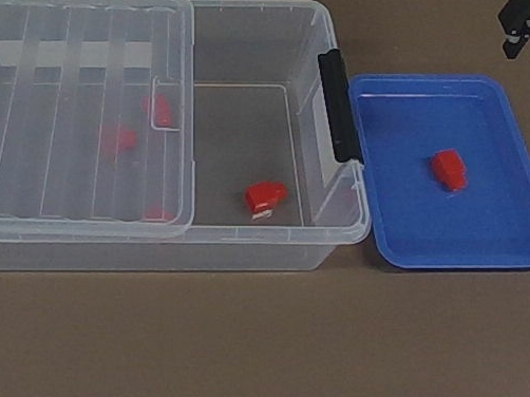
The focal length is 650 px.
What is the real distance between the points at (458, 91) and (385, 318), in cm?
41.6
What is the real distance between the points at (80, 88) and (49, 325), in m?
0.319
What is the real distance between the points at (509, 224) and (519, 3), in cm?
41.1
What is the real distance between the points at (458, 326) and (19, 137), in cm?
63.5
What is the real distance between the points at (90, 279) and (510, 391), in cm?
56.3
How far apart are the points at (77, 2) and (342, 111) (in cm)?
41.5
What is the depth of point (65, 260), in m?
0.916
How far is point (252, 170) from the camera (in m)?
1.008
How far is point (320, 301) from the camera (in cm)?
89.1
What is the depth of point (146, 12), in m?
0.960
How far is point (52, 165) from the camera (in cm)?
80.4
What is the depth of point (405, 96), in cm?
108.0
